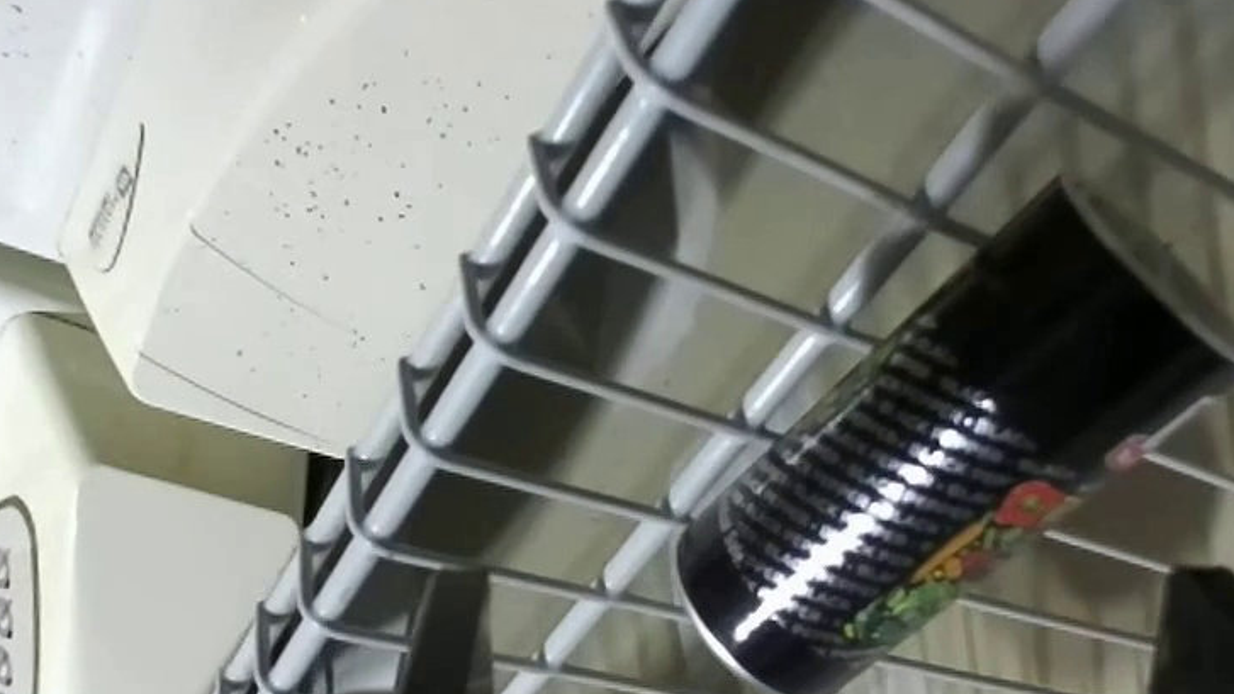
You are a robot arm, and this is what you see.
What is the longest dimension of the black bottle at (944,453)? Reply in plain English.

It comes to about 9.4 cm.

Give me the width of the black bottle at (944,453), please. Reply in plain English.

I'd put it at 3.6 cm.

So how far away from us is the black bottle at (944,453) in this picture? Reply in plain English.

Depth: 18.5 cm.

